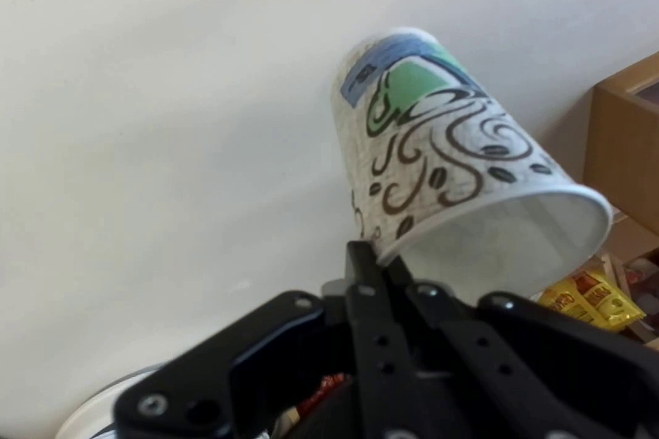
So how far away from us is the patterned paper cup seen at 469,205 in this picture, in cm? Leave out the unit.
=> 12.7
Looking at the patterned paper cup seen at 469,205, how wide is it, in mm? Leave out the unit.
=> 64
